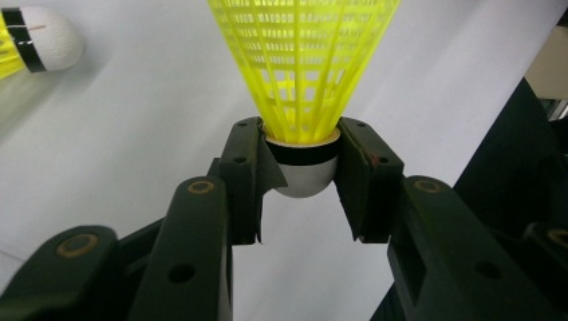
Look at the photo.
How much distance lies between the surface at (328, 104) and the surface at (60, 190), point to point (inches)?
5.9

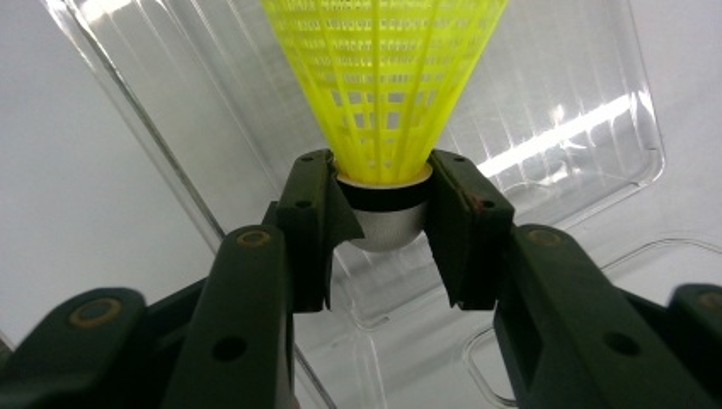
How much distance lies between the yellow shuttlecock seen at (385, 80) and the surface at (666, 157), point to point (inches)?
6.2

